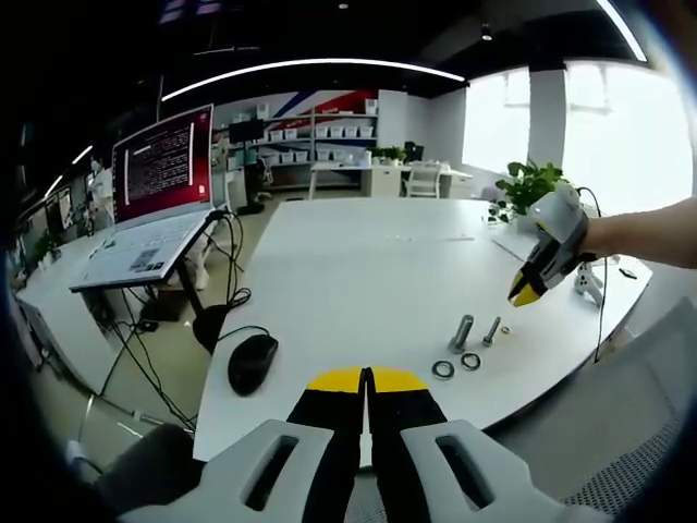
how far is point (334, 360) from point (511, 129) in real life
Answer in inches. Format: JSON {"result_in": 142.6}
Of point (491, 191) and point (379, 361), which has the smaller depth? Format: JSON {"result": "point (379, 361)"}
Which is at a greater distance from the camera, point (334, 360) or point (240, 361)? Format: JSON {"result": "point (334, 360)"}
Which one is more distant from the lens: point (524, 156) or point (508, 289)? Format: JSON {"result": "point (524, 156)"}
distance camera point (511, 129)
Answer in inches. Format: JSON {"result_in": 92.0}
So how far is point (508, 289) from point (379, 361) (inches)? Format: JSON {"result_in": 15.4}
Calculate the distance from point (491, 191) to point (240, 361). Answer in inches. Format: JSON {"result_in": 146.4}
